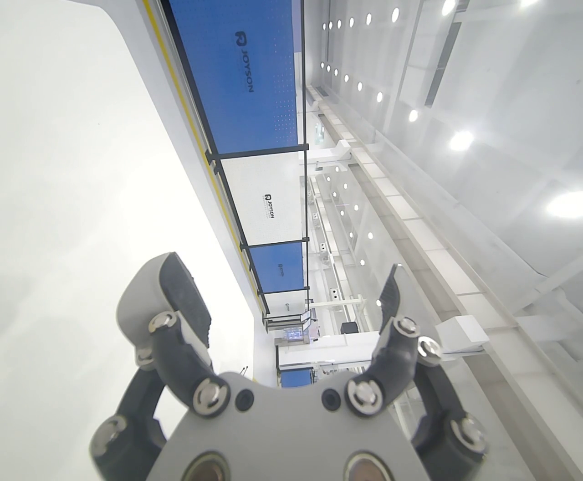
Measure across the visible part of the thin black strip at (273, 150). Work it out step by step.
True size: about 98.6 cm
Edges: (212, 158), (309, 146)
Size in the image = sqrt((309 - 212)^2 + (158 - 146)^2) = 98 px
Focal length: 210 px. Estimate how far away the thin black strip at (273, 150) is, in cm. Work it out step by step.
Depth = focal length * true size / size in the image = 210 * 98.6 / 98 = 211.3 cm
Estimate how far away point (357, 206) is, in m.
5.583
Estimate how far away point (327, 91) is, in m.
6.532
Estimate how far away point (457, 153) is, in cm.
281.4
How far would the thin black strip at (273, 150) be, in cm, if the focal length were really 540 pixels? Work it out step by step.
Depth = focal length * true size / size in the image = 540 * 98.6 / 98 = 543.3 cm
